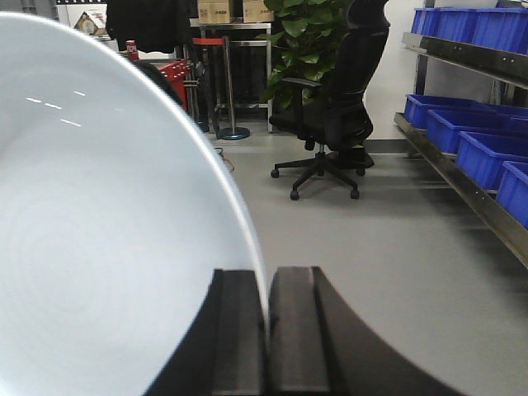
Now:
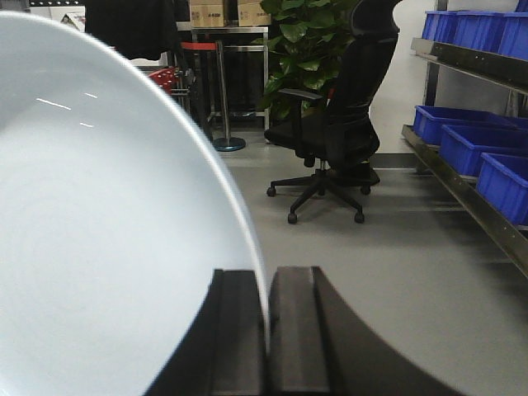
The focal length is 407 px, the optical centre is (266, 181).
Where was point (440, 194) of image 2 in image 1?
[428, 174]
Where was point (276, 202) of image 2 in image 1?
[280, 182]
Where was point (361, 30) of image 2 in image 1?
[356, 24]
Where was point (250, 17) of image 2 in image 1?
[254, 14]
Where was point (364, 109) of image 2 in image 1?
[358, 96]
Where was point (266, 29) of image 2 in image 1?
[269, 25]
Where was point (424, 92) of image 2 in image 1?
[414, 82]
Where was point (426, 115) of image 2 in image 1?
[415, 102]
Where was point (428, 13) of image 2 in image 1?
[417, 10]
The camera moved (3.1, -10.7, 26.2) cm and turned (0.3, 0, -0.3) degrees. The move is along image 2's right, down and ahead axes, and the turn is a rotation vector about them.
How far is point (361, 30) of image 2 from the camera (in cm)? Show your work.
In image 1: (356, 24)
Lens distortion: small
Without the rotation = (356, 24) rotated by (-0.3, 0, 0.3) degrees = (357, 27)
Parallax in x = 357 - 361 = -4 px, too small to triangulate
Depth by eye ≈ 196.4 cm
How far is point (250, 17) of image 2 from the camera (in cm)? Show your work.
In image 1: (254, 14)
Lens distortion: small
Without the rotation = (254, 14) rotated by (-0.3, 0, 0.3) degrees = (255, 16)
Parallax in x = 255 - 250 = 5 px, too small to triangulate
Depth by eye ≈ 334.1 cm
